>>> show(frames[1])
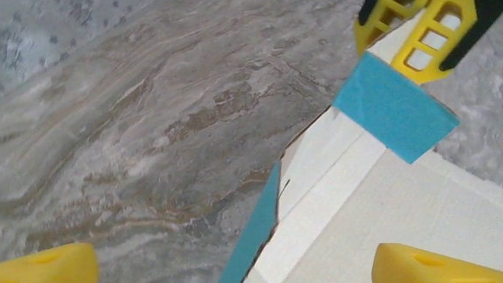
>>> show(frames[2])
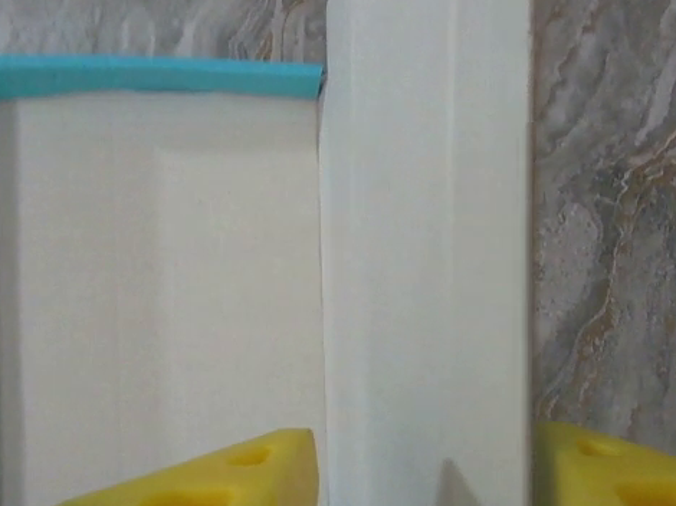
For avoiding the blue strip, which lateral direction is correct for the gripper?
right
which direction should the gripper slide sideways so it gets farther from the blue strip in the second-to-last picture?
left
